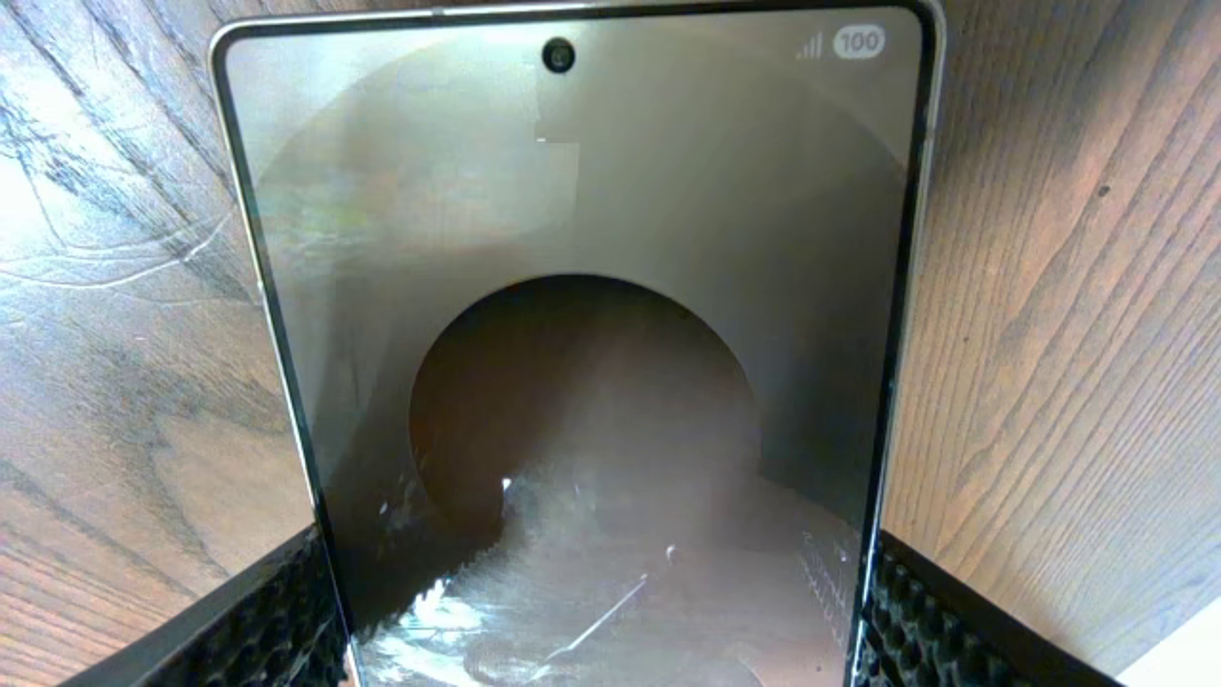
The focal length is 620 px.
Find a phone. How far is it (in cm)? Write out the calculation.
Position in the image: (582, 197)
Edges: (278, 351), (900, 341)
Span in pixels = √((900 - 278)² + (351 - 341)²) = 622 px
Physical span ≈ 7.7 cm
Depth = focal length × physical span / span in pixels = 620 × 7.7 / 622 = 7.7 cm
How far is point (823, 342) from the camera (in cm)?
7.5
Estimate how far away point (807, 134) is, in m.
0.068
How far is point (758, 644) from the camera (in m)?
0.089
